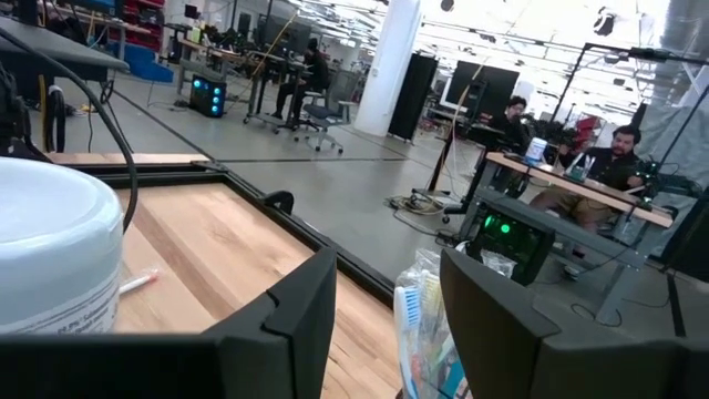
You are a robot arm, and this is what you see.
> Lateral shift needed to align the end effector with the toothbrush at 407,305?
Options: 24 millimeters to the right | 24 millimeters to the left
24 millimeters to the right
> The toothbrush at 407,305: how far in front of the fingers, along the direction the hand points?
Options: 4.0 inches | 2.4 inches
4.0 inches
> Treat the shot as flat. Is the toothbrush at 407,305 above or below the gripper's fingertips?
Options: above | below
below
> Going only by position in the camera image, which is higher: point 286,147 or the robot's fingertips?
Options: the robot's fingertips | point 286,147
point 286,147
